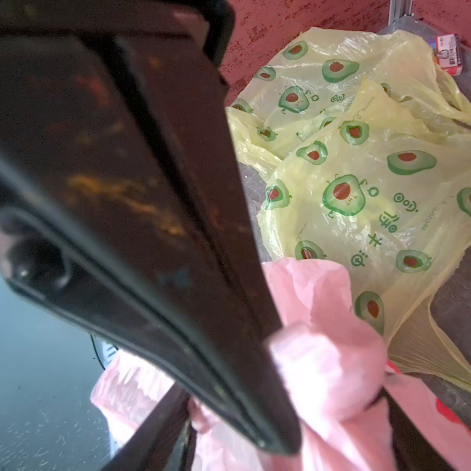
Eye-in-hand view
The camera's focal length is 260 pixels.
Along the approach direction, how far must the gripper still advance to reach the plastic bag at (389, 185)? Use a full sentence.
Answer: The remaining forward travel before the fingers are even with the plastic bag at (389, 185) is 319mm.
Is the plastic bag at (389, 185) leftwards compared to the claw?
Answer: no
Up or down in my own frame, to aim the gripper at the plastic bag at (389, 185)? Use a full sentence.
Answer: In the gripper's own frame, pointing straight at the plastic bag at (389, 185) requires the gripper to move down.
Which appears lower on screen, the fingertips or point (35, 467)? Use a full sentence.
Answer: Point (35, 467) is lower in the photo.
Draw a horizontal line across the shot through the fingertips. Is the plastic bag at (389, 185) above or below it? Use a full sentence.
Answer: The plastic bag at (389, 185) appears above the fingertips in the shot.
